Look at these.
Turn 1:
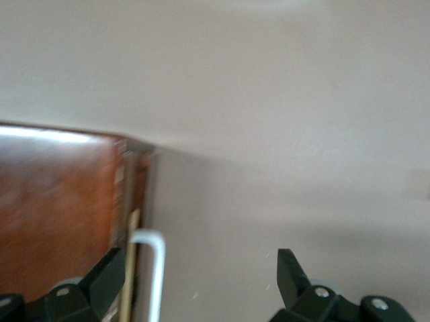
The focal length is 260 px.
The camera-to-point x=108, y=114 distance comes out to 15 in.
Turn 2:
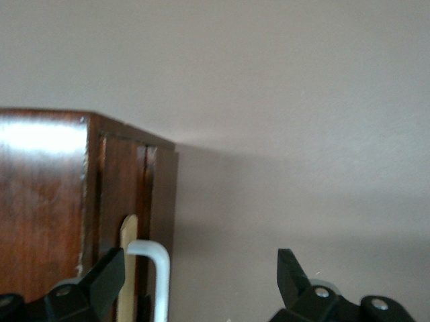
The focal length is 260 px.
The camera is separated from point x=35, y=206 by 6 in.
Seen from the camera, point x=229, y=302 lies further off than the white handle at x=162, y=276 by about 6 in.
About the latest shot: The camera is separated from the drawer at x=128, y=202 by 8 in.
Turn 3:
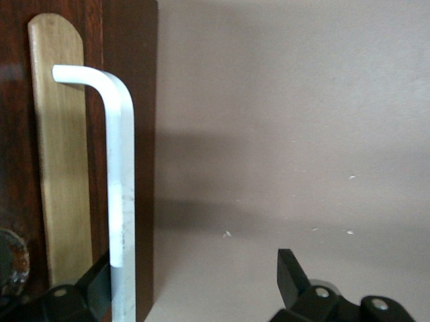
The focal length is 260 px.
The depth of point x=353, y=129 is 9 in.
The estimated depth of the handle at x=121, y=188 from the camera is 5 in.
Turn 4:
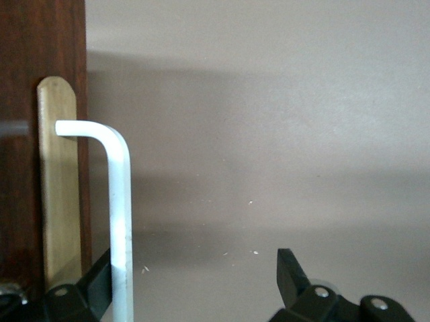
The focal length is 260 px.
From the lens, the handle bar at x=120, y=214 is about 5 in away.
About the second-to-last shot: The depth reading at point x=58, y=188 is 6 in.
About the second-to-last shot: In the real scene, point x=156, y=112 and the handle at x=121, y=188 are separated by 6 in, point to point.
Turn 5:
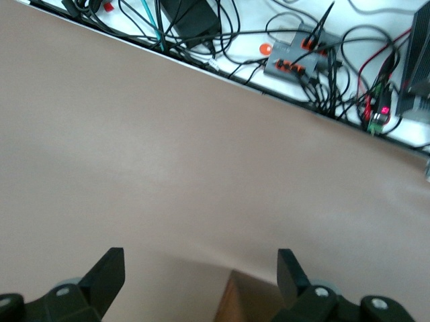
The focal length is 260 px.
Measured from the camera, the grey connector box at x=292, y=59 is 21 in away.
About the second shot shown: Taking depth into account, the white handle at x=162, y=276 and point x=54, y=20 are 15 in apart.
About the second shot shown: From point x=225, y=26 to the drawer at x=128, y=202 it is 11 in.
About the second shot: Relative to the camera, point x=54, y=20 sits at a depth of 14 in.
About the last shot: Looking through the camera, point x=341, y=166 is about 21 in away.
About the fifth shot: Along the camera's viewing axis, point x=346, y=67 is 22 in out.
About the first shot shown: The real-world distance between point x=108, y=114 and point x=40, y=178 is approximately 9 in.
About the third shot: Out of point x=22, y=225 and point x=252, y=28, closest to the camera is point x=22, y=225.
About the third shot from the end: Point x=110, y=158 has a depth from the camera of 5 in.
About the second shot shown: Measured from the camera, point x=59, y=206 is 6 in away.
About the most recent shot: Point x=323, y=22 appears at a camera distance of 21 in.
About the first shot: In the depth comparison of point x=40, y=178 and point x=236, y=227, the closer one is point x=40, y=178.
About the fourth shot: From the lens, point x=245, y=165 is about 11 in away.
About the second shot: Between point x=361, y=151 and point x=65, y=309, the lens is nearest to point x=65, y=309.
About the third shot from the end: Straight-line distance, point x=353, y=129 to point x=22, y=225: 10 in.
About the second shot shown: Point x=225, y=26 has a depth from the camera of 14 in.
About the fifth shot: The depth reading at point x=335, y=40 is 21 in.
